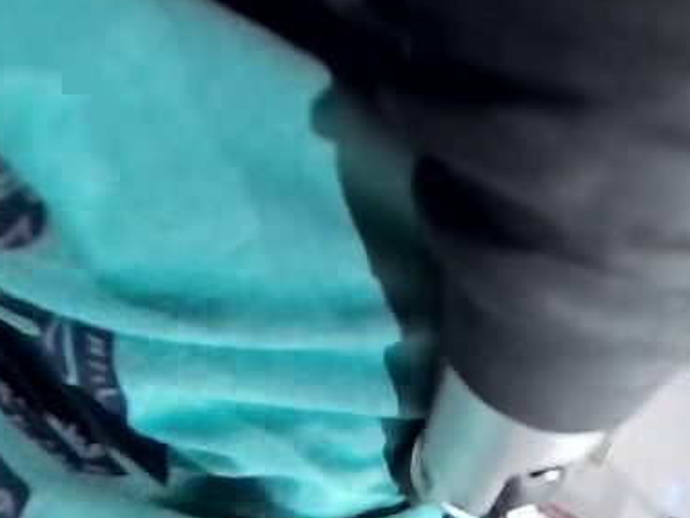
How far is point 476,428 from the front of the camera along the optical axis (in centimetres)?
6.9

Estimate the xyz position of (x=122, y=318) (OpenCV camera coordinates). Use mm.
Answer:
(-27, 8, 68)

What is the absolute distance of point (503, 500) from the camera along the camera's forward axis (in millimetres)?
83

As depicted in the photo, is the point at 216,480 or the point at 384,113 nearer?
the point at 384,113

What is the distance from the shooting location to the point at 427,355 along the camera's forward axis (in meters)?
0.070

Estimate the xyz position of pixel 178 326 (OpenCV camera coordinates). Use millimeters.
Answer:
(-21, 9, 68)

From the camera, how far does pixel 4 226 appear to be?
0.067 meters

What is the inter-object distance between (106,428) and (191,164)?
39mm

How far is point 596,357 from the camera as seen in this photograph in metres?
0.076

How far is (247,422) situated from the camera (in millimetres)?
77

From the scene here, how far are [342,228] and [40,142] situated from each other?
0.034 meters

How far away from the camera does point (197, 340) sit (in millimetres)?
70

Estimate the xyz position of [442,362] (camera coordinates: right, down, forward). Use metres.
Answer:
(0.012, 0.013, 0.069)

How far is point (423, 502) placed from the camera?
88 millimetres

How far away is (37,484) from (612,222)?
3.20 inches

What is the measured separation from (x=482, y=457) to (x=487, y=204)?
34mm

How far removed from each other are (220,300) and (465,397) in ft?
0.109

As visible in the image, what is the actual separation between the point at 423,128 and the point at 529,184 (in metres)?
0.015

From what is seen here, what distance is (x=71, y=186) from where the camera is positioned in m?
0.064
